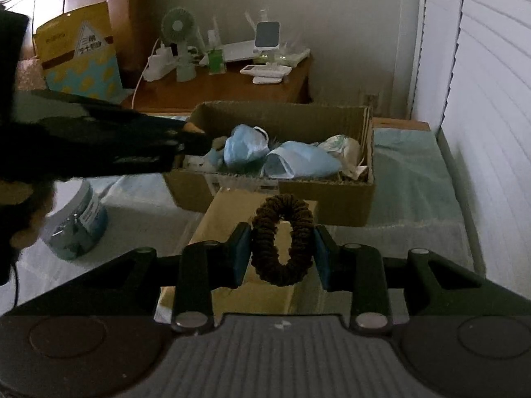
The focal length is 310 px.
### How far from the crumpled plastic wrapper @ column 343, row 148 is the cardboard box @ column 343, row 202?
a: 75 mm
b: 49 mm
a

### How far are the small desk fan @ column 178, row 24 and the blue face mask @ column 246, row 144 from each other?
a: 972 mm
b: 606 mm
b

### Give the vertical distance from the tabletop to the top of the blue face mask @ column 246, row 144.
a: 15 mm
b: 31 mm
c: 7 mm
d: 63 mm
d

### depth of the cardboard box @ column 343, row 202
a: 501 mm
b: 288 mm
b

